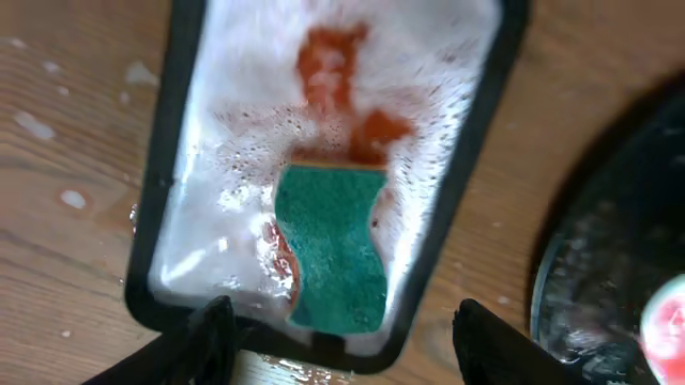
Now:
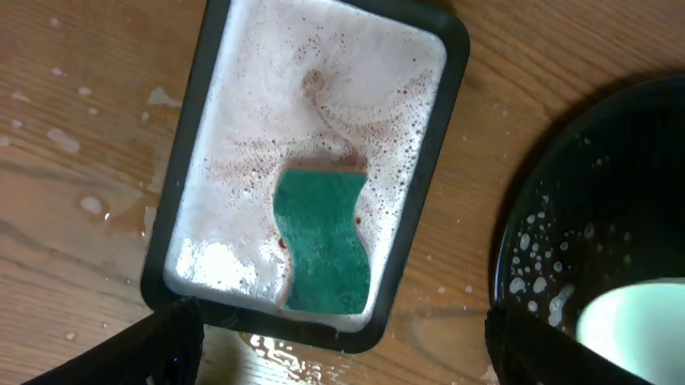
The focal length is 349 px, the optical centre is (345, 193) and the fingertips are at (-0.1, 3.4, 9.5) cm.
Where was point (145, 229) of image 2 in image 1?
[133, 227]
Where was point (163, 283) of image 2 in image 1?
[147, 291]
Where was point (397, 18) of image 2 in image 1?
out of view
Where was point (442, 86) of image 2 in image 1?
[492, 57]
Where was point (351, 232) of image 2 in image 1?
[365, 240]
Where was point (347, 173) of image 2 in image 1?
[362, 172]
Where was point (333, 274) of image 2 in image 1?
[344, 288]
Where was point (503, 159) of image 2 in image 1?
[558, 154]
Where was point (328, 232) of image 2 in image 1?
[338, 241]
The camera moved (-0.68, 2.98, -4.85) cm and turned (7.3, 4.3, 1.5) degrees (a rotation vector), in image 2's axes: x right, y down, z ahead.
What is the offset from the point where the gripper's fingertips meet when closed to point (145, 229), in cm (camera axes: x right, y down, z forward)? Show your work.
Match in image 1: (133, 227)
Lens distortion: small
Corrected for the turn = (133, 227) rotated by (-7.3, -4.3, -1.5) degrees = (92, 282)
Disparity in x = 92 - 145 = -53 px
Pixels from centre = 92 - 345 = -253 px
Depth = (focal length * move right - pixels from centre * move ahead) / disparity = (349 * (-0.68) - (-253) * (-4.85)) / (-53) = (-237.32 - 1227.05) / (-53) = -1464.37 / (-53) = 27.6 cm
Right of the camera: about -16.0 cm
Down from the camera: about 2.9 cm
Offset = (right, down, depth) - fingertips = (-16.0, 2.9, 27.6) - (-0.1, 3.4, 9.5) = (-15.9, -0.5, 18.1) cm
Between the fingers? no
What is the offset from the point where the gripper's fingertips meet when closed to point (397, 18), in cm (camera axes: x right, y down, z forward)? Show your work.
Match in image 1: out of view, so can't triangulate
Estimated depth: about 26.7 cm
Right of the camera = (x - centre x) * depth / focal length = (397 - 345) * 26.7 / 349 = 4.0 cm
Down from the camera = (y - centre y) * depth / focal length = (18 - 193) * 26.7 / 349 = -13.4 cm
Offset = (right, down, depth) - fingertips = (4.0, -13.4, 26.7) - (-0.1, 3.4, 9.5) = (4.1, -16.8, 17.2) cm
Between the fingers? no
